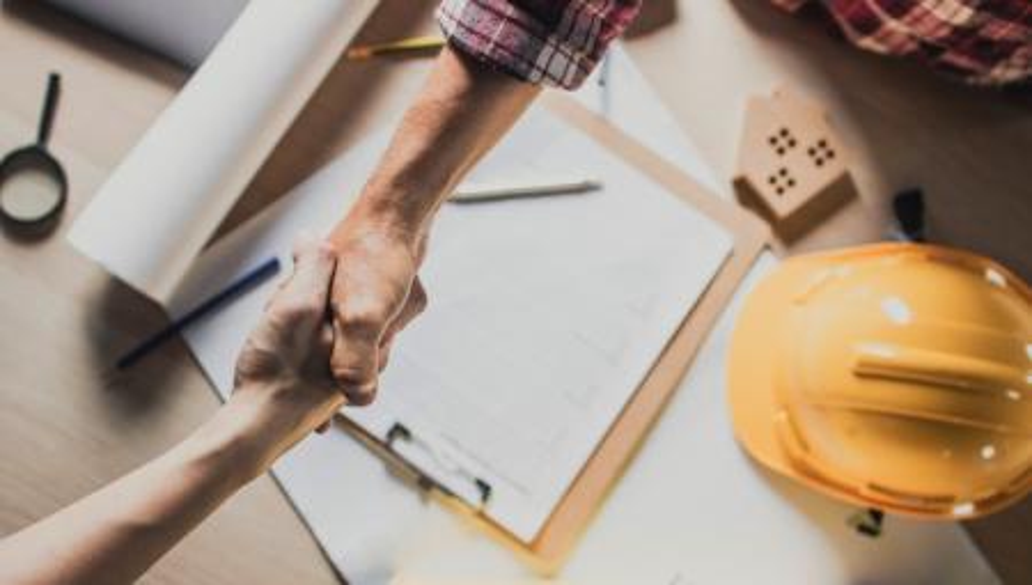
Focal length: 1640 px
The span of the clipboard at <640, 398> from edge to edge is 24 cm.
End to end, the pen at <202, 310> spans about 14 cm.
